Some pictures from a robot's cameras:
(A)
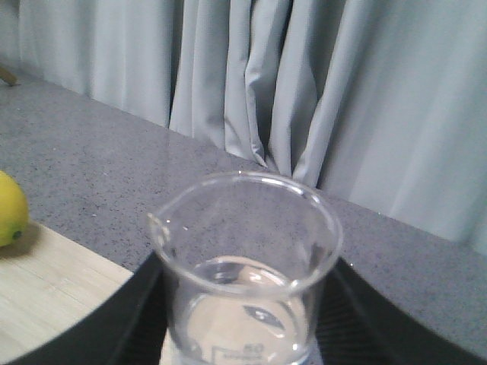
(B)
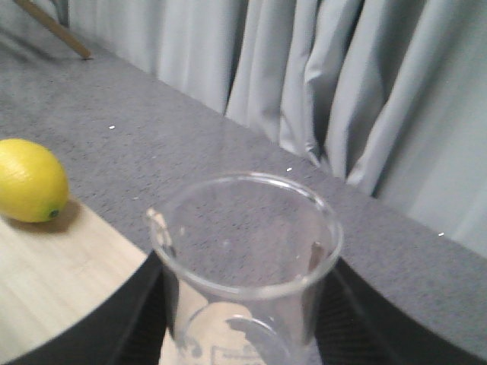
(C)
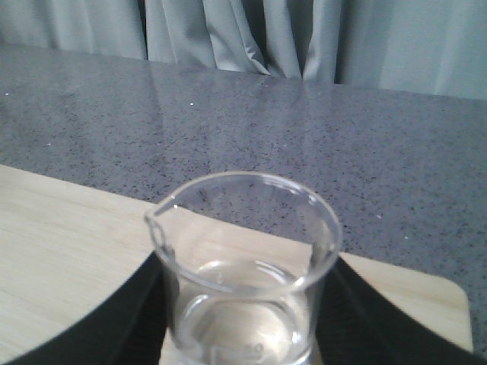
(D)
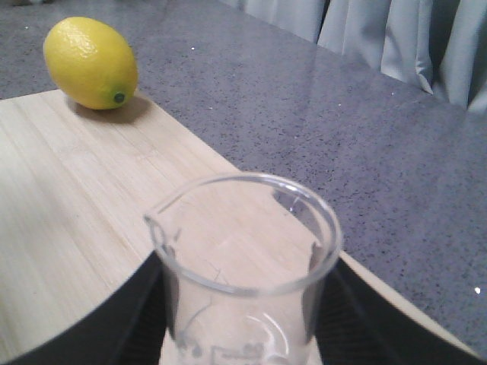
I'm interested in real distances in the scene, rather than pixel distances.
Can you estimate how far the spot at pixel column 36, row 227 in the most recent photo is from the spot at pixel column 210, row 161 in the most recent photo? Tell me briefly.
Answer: Approximately 11.8 centimeters.
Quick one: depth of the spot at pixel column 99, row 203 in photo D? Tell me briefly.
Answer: Around 22.5 centimeters.
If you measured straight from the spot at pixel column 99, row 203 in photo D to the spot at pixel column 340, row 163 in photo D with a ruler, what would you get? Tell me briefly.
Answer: ~19.9 centimeters
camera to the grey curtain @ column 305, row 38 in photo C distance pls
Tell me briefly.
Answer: It's about 46.6 centimeters away.
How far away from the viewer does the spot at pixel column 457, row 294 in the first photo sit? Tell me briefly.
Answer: Somewhere near 41.8 centimeters.
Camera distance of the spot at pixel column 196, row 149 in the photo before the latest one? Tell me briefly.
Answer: About 31.1 centimeters from the camera.
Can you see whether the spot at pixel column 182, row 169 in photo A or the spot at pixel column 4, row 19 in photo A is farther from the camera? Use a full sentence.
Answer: The spot at pixel column 4, row 19 in photo A is further.
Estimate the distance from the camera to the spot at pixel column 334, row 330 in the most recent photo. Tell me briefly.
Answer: That's 9.4 centimeters.
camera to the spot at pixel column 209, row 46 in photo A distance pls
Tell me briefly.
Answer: About 57.4 centimeters.
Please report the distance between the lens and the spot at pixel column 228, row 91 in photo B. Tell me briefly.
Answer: It's 66.6 centimeters away.
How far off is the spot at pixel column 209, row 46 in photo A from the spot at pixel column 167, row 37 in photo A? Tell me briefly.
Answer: Just about 9.8 centimeters.
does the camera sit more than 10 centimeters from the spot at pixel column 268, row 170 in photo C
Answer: yep
